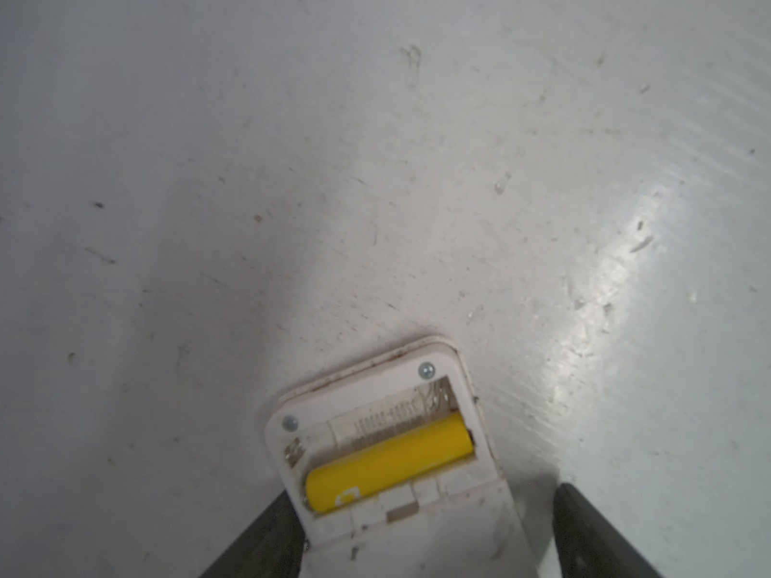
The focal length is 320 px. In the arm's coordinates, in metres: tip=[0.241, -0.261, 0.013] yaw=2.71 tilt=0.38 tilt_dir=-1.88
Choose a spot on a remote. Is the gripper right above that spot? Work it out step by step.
Remote: at (457, 526)
Where the gripper would land: (421, 503)
Offset right in the picture ≈ 0.009 m
Offset up in the picture ≈ 0.002 m
Picture right, in the arm's axes = (cos(yaw), sin(yaw)) = (cos(2.71), sin(2.71)) = (-0.908, 0.418)
Picture up, in the arm's axes = (-sin(yaw), cos(yaw)) = (-0.418, -0.908)
Move = offset right * picture right + offset up * picture up = 0.009 * (-0.908, 0.418) + 0.002 * (-0.418, -0.908) = (-0.009, 0.002) m
Goal = tip + move = (0.241, -0.261) + (-0.009, 0.002) = (0.232, -0.259) m
Length of the move = sqrt((-0.009)^2 + 0.002^2) = 0.009 m
Lined up (within 0.02 m)? 0.009 < 0.02, so yes
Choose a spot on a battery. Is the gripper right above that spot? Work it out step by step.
Battery: at (390, 463)
Where the gripper would land: (421, 503)
Offset right in the picture ≈ -0.008 m
Offset up in the picture ≈ 0.016 m
Picture right, in the arm's axes = (cos(yaw), sin(yaw)) = (cos(2.71), sin(2.71)) = (-0.908, 0.418)
Picture up, in the arm's axes = (-sin(yaw), cos(yaw)) = (-0.418, -0.908)
Move = offset right * picture right + offset up * picture up = -0.008 * (-0.908, 0.418) + 0.016 * (-0.418, -0.908) = (0.001, -0.018) m
Goal = tip + move = (0.241, -0.261) + (0.001, -0.018) = (0.242, -0.279) m
Length of the move = sqrt(0.001^2 + (-0.018)^2) = 0.018 m
Lined up (within 0.02 m)? 0.018 < 0.02, so yes
